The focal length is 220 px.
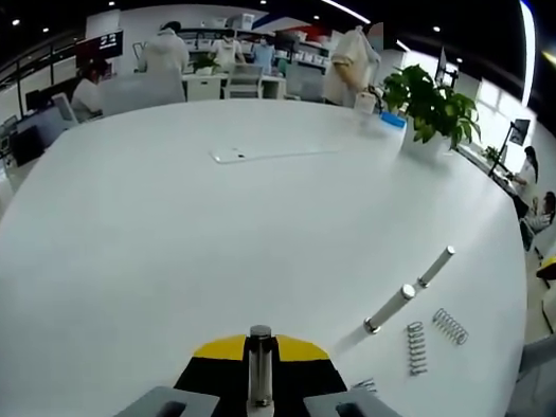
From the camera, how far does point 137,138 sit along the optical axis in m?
0.444

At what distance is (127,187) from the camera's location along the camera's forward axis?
278 millimetres

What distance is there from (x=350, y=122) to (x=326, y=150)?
18.94 inches

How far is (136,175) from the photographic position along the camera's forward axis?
0.310m

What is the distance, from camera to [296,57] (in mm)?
4508

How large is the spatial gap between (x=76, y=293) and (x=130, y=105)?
0.997m

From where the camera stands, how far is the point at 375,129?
881mm

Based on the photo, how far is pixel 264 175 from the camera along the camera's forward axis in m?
0.354

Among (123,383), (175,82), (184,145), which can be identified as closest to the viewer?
(123,383)

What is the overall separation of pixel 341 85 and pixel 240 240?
1.547 metres

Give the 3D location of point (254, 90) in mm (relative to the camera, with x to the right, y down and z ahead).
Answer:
(-282, -1566, 2654)

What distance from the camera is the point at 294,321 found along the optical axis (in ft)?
0.546

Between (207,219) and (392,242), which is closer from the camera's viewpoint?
(207,219)

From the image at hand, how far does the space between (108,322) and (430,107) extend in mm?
862

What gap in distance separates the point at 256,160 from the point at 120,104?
2.815ft

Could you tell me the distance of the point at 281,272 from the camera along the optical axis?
0.676ft

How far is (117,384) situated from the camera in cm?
9.0

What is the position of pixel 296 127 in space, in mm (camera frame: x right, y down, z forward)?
(54, -236, 622)

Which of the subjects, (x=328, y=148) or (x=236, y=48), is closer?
(x=328, y=148)

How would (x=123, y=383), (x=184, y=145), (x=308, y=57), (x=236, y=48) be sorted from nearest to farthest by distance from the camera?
(x=123, y=383) → (x=184, y=145) → (x=236, y=48) → (x=308, y=57)

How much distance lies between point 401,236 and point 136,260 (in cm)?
33.3

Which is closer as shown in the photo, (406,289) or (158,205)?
(406,289)

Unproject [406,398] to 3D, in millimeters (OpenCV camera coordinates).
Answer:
(112, 151, 111)
